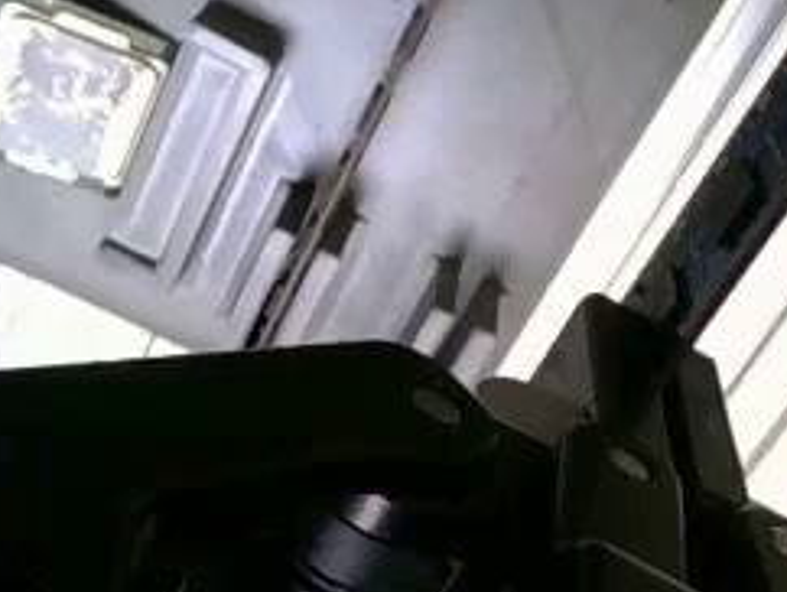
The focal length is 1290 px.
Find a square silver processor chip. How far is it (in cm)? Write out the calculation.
Position in the image: (56, 86)
Endpoints: (26, 170), (90, 10)
Apparent size = √((90 - 26)² + (170 - 10)²) = 172 px
True size ≈ 3.5 cm
Distance = focal length · true size / apparent size = 1290 · 3.5 / 172 = 26.2 cm
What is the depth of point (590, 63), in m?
0.26
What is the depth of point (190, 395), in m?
0.10
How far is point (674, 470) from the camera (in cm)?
13.3
